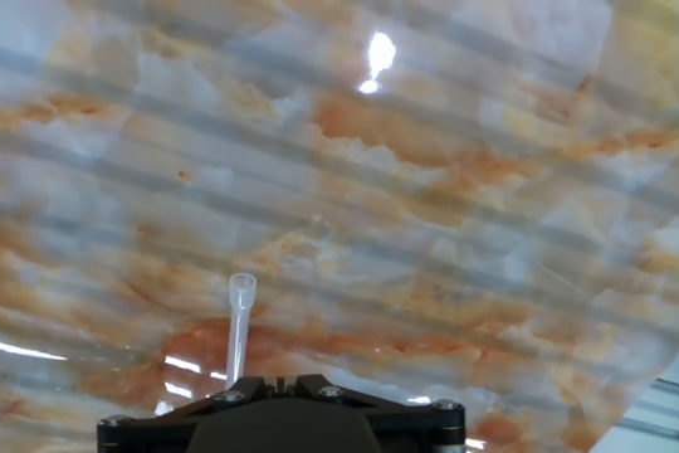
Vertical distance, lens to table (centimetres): 27.3
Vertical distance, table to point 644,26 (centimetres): 0.0
